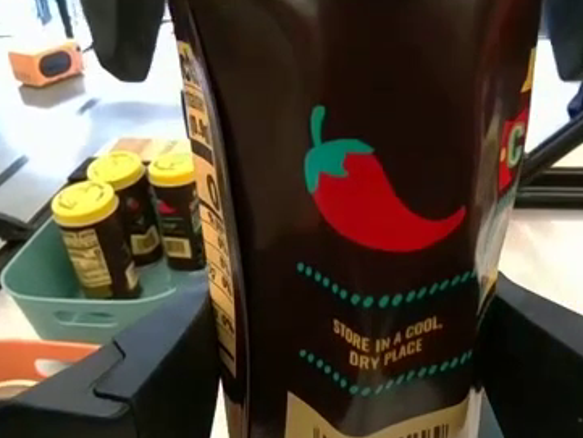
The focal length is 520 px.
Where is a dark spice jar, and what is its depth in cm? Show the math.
Pixel: (86, 204)
Edges: (66, 250), (123, 236)
Apparent span = sqrt((123 - 66)^2 + (250 - 236)^2) = 59 px
True span ≈ 4.5 cm
Depth = focal length * true span / apparent span = 520 * 4.5 / 59 = 39.7 cm
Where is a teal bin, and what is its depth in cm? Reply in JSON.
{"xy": [68, 317], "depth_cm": 36.6}
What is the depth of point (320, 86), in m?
0.061
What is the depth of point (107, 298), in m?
0.451
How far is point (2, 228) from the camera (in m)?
0.537
